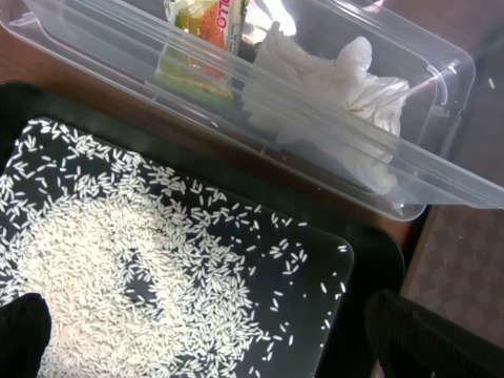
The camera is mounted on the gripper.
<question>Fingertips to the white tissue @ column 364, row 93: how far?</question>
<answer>18.5 centimetres from the fingertips.</answer>
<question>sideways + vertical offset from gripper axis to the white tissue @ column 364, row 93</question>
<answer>Aligning the claw with the white tissue @ column 364, row 93 in the gripper frame takes 10.3 centimetres to the right and 3.2 centimetres up.</answer>
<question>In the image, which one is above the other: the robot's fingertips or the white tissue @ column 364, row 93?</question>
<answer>The white tissue @ column 364, row 93 appears above the robot's fingertips in the image.</answer>
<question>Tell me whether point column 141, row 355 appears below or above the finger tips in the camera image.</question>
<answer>In the camera image, point column 141, row 355 is below the finger tips.</answer>
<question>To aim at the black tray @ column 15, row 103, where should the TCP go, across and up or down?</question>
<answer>Adjust 11.7 centimetres to the left and 2.8 centimetres up.</answer>
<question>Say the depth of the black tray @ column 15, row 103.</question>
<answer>Close to 21.0 centimetres.</answer>
